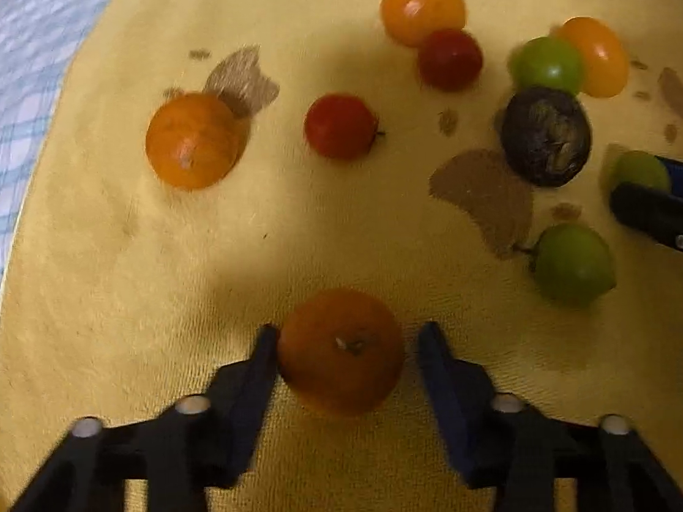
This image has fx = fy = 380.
- point-to-point distance the orange fruit at (342, 352)–the green fruit at (573, 267) (centimetres): 7.8
- the orange fruit at (342, 352) grasp width (centimetres): 3.5
